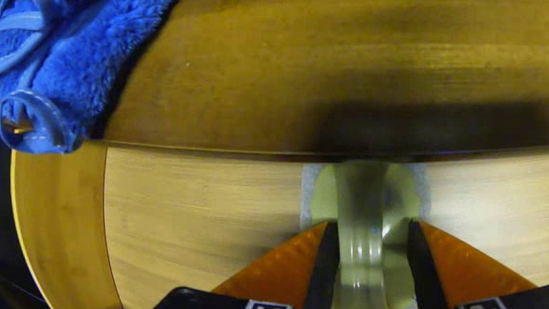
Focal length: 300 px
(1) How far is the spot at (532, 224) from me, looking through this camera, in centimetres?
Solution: 6.1 centimetres
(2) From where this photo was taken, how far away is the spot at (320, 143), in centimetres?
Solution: 7.4 centimetres
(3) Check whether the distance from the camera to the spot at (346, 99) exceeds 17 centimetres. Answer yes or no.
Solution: no
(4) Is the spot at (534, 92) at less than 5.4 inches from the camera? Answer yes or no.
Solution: yes
